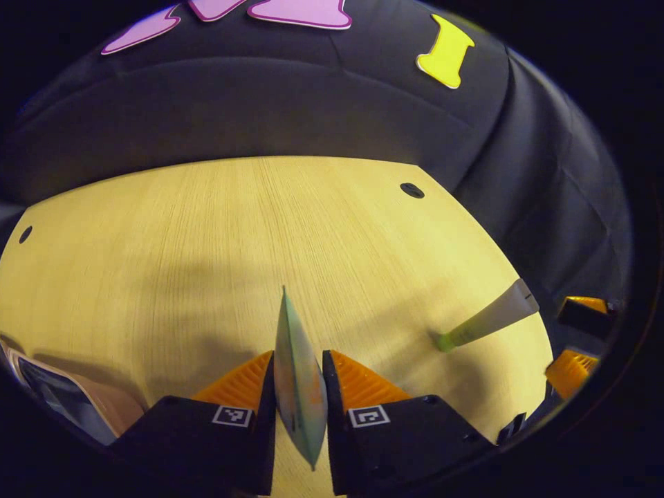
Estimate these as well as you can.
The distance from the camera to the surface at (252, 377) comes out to 0.09 m.
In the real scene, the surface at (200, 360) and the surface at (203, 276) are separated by 0.10 m, point to point.
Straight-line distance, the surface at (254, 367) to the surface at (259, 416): 0.04 m.
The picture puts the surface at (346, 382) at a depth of 0.09 m.
